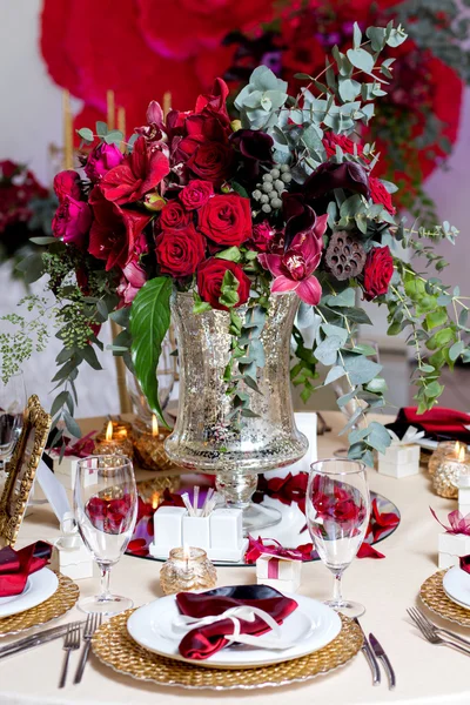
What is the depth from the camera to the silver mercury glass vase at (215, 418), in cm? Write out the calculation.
Edges: (275, 295), (272, 525)
Physical size across the line of sight ≈ 36.5 cm
Apparent size = √((275 − 272)² + (525 − 295)²) = 230 px
Focal length ≈ 1610 px
Depth = focal length × physical size / apparent size = 1610 × 36.5 / 230 = 255.5 cm
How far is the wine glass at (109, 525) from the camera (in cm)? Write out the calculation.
Edges: (105, 454), (105, 616)
Physical size across the line of sight ≈ 22.5 cm
Apparent size = 616 − 454 = 162 px
Depth = focal length × physical size / apparent size = 1610 × 22.5 / 162 = 223.6 cm
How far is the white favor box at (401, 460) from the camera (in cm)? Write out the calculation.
Edges: (377, 460), (419, 460)
Physical size across the line of sight ≈ 7.8 cm
Apparent size = 419 − 377 = 42 px
Depth = focal length × physical size / apparent size = 1610 × 7.8 / 42 = 299.0 cm
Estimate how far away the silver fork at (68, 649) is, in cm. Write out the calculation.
Edges: (72, 624), (64, 686)
Physical size across the line of sight ≈ 8.6 cm
Apparent size = √((72 − 64)² + (686 − 624)²) = 63 px
Depth = focal length × physical size / apparent size = 1610 × 8.6 / 63 = 219.8 cm
